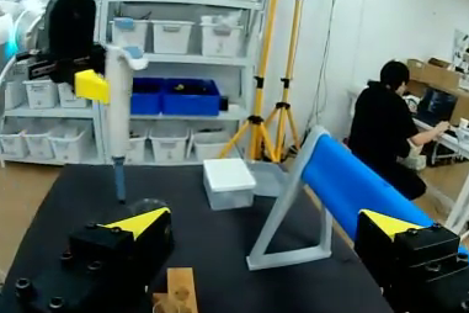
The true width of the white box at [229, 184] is 11.4 cm.
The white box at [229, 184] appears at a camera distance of 56.6 cm.
